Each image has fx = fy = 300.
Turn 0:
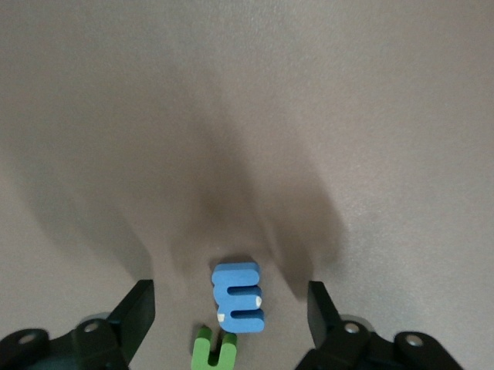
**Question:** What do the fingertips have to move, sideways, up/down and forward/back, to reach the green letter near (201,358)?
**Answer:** Roughly 0.016 m left, 0.029 m down and 0.007 m back.

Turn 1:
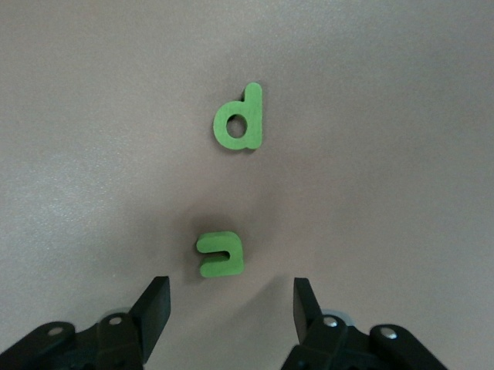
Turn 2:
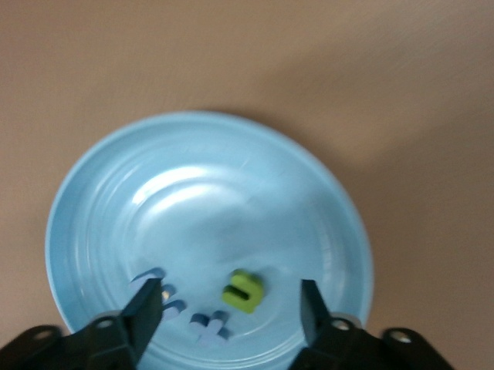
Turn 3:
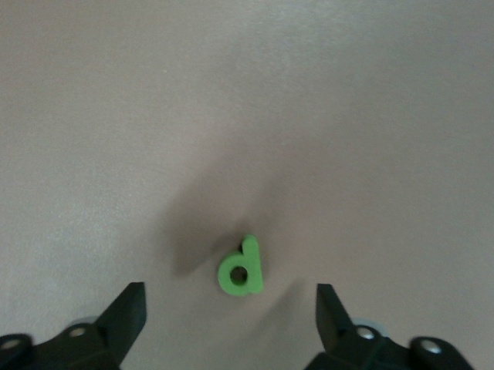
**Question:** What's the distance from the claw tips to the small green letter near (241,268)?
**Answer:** 0.019 m.

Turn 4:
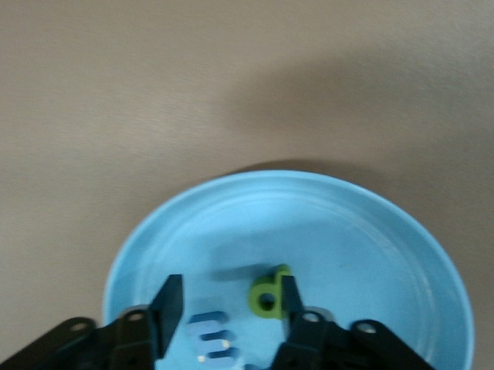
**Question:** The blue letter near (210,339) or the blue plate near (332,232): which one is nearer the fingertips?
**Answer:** It would be the blue letter.

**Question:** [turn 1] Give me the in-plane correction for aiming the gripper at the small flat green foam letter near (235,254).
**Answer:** That's 0.003 m right and 0.026 m up.

